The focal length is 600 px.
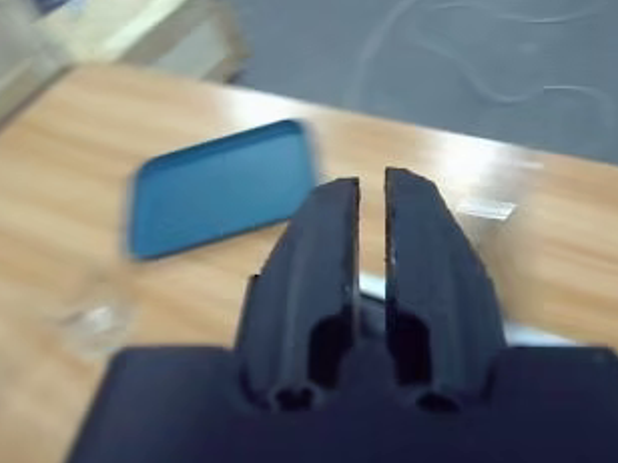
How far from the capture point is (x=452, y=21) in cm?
210.5

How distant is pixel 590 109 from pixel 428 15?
77.3cm

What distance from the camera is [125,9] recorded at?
1505 mm

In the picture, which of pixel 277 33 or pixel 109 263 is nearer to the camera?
pixel 109 263

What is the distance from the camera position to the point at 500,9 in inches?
81.71

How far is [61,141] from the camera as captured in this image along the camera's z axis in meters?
0.882

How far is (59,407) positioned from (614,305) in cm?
52.5

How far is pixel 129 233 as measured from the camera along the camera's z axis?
28.42 inches

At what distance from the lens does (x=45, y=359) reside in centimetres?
64.2

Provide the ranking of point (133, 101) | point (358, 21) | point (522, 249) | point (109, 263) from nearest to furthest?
point (522, 249) → point (109, 263) → point (133, 101) → point (358, 21)

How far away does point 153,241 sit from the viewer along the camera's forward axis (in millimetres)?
704

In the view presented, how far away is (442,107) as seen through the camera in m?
1.845

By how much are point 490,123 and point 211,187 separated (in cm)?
124.5

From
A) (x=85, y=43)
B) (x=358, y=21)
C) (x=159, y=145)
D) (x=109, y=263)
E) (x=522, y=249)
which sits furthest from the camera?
(x=358, y=21)

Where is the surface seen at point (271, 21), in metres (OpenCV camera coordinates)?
(-0.149, -0.854, 2.413)

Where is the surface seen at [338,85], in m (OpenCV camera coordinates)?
(0.101, -0.507, 2.047)

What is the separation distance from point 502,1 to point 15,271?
1946 mm

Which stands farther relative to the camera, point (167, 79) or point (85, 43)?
point (85, 43)

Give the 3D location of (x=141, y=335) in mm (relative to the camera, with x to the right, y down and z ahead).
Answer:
(-168, 105, 626)

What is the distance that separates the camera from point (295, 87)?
2.102 m

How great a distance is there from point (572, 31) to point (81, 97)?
5.328 feet

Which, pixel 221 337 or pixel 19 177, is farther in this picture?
pixel 19 177

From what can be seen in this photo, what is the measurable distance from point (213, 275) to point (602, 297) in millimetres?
388
